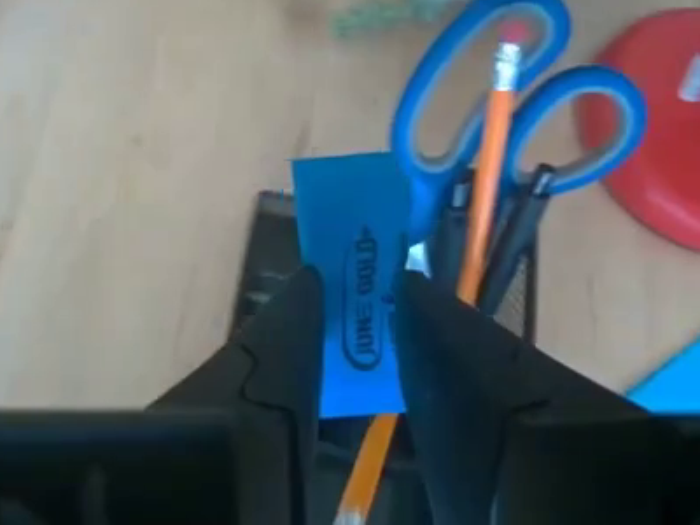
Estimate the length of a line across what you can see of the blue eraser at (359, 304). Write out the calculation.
Real size ≈ 4.9 cm
Endpoints: (348, 157), (368, 413)
Size in the image = √((368 − 348)² + (413 − 157)²) = 257 px
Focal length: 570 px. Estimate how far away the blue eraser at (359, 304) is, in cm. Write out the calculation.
Depth = focal length × real size ÷ size in the image = 570 × 4.9 ÷ 257 = 10.9 cm
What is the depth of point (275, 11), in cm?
34.2
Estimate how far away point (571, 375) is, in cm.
6.6
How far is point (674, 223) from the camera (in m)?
0.293
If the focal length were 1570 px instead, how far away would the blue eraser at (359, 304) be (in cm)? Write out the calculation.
Depth = focal length × real size ÷ size in the image = 1570 × 4.9 ÷ 257 = 29.9 cm
